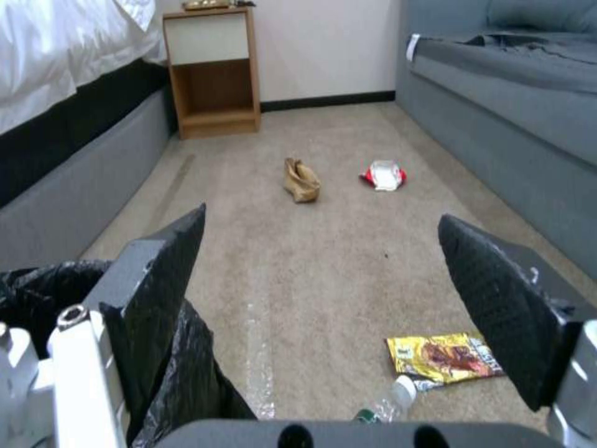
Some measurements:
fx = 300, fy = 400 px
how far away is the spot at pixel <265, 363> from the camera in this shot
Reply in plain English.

The distance from the camera to the spot at pixel <265, 363> is 21.8 in.

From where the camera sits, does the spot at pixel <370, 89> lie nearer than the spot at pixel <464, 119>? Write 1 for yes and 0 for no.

0

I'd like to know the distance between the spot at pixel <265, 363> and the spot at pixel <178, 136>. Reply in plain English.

The distance from the spot at pixel <265, 363> to the spot at pixel <178, 136> is 50.7 in.

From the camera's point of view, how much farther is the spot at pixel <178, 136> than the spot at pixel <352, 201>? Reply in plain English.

Taking the spot at pixel <352, 201> as the reference, the spot at pixel <178, 136> is farther away by 23.5 in.

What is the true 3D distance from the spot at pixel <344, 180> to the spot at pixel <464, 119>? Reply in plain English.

The Euclidean distance from the spot at pixel <344, 180> to the spot at pixel <464, 119> measures 18.0 in.

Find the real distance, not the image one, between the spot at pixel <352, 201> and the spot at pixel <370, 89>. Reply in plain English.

distance from the spot at pixel <352, 201> to the spot at pixel <370, 89> is roughly 41.8 in

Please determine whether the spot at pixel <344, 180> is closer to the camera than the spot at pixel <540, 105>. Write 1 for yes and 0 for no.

0

